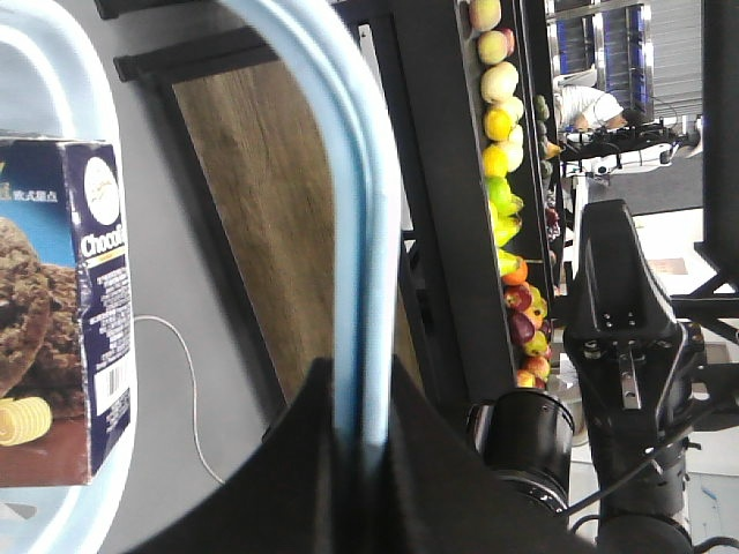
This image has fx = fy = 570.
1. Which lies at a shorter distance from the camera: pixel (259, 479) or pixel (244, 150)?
Pixel (259, 479)
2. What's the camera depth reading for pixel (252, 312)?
1.49m
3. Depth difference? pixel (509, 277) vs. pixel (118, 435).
1.17m
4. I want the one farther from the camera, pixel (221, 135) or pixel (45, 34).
Pixel (221, 135)
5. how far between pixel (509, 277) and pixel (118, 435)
1.27m
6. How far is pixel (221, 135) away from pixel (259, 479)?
1.28m
